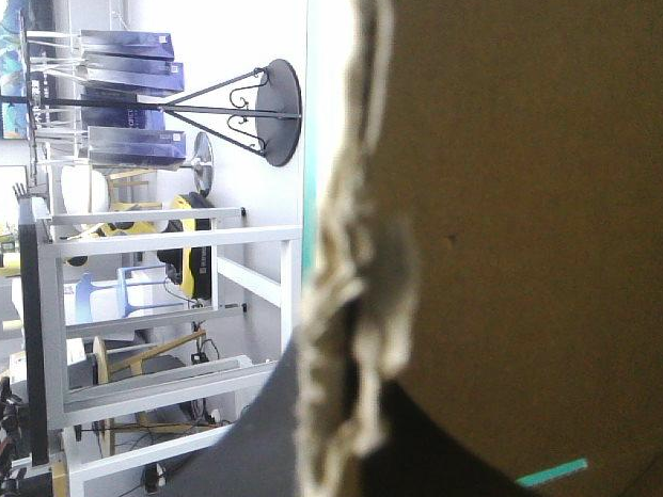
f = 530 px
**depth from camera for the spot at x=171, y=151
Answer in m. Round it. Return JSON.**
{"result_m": 3.6}

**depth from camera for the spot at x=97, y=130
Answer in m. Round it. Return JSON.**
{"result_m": 3.4}

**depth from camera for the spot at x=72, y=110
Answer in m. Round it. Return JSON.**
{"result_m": 3.4}

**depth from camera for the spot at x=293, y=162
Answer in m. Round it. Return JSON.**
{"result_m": 3.2}

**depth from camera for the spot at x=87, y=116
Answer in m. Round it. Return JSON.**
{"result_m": 3.4}

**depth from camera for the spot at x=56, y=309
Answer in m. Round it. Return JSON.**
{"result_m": 2.0}

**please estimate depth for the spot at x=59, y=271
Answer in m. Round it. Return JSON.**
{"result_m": 2.1}

